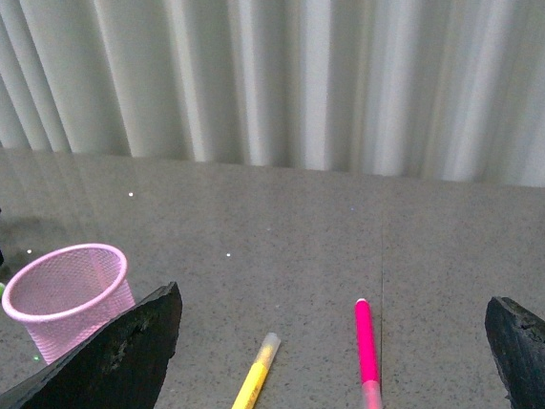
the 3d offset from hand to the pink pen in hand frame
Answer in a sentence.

To touch the pink pen, the robot must shift its gripper 4.9 centimeters right, 21.2 centimeters down and 13.7 centimeters forward.

